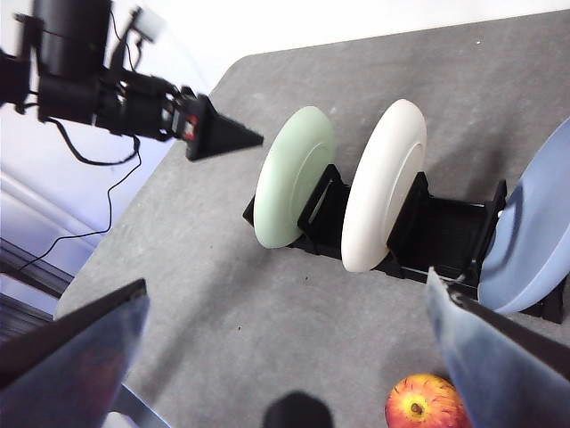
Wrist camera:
Seen from the camera, to align the gripper with the apple, should I move the apple left or right?
Answer: left
Turning the camera which way, right or left, would fail to move the apple toward the centre of the frame?
Answer: left
Hit the white plate at (390, 164) from its left side, as seen in the image: would it move toward the picture's middle?
Answer: no
